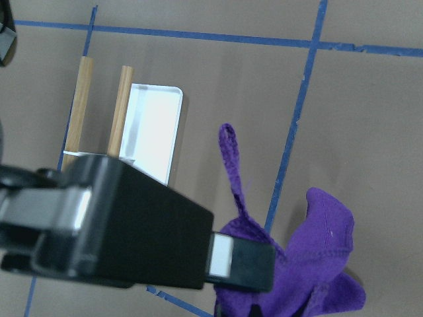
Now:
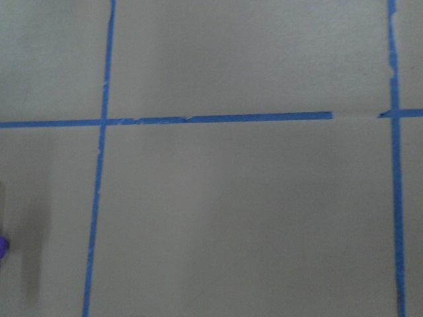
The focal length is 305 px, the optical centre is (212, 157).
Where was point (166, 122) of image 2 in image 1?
[401, 54]
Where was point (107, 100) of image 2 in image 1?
[323, 19]
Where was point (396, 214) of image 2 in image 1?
out of view
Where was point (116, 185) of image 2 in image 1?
[320, 118]
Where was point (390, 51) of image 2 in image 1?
out of view
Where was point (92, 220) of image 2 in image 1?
[284, 151]
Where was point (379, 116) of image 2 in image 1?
out of view
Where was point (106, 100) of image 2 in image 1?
[322, 18]
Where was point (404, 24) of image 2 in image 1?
out of view
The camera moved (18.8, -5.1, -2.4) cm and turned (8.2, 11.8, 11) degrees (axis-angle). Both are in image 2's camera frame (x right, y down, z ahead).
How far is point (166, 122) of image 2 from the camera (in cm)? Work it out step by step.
Same point in image 1: (401, 54)
Lens distortion: small
Corrected for the turn = (401, 54) rotated by (-8.2, -11.8, -11) degrees = (302, 83)
Shift in x = 302 - 166 = 136 px
Pixels from centre = 302 - 212 = 90 px
Depth = (focal length * move right - pixels from centre * move ahead) / shift = (305 * 18.8 - 90 * (-2.4)) / 136 = (5734 - (-216)) / 136 = 5950 / 136 = 43.8 cm
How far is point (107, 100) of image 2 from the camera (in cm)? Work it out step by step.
Same point in image 1: (323, 19)
Lens distortion: small
Corrected for the turn = (323, 19) rotated by (-8.2, -11.8, -11) degrees = (231, 62)
Shift in x = 231 - 107 = 124 px
Pixels from centre = 231 - 212 = 19 px
Depth = (focal length * move right - pixels from centre * move ahead) / shift = (305 * 18.8 - 19 * (-2.4)) / 124 = (5734 - (-45.6)) / 124 = 5779.6 / 124 = 46.6 cm
